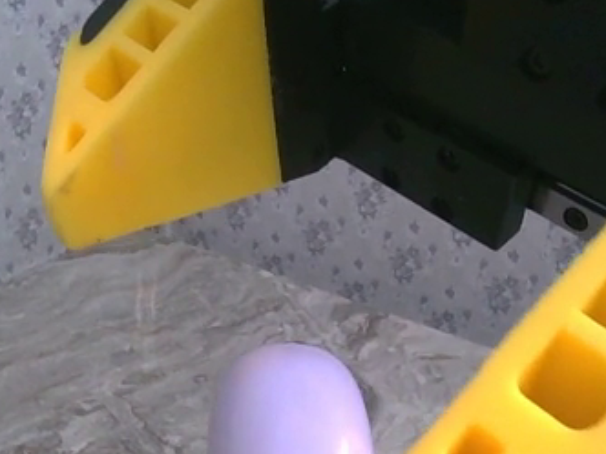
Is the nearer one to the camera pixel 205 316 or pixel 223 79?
pixel 223 79

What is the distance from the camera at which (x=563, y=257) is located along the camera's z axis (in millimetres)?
736

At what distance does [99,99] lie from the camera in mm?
140

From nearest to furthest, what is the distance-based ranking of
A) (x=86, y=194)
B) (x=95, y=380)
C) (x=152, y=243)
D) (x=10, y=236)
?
1. (x=86, y=194)
2. (x=95, y=380)
3. (x=10, y=236)
4. (x=152, y=243)

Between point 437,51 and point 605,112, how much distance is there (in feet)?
0.122

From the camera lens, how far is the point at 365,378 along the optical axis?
669mm

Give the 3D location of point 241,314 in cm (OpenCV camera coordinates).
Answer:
(-6.4, 9.2, 74.5)

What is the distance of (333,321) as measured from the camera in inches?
29.74

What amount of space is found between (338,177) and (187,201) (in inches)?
27.07

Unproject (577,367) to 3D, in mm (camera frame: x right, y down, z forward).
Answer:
(33, 17, 87)

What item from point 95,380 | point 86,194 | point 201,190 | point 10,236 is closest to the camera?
point 86,194

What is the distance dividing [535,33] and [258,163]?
0.065 meters

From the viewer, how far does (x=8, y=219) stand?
76.1 centimetres

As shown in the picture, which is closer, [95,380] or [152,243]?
[95,380]

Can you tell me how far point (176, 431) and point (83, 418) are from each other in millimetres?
76

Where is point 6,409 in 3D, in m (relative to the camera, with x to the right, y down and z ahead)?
(-0.239, 0.146, 0.554)

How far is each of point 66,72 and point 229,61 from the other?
0.110 ft

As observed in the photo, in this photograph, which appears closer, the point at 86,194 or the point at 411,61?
the point at 86,194

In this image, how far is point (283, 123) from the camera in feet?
0.548

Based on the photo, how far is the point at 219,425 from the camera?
77mm

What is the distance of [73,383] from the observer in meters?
0.596

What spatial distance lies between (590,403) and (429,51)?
0.090m

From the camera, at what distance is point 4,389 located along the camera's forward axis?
0.576 metres
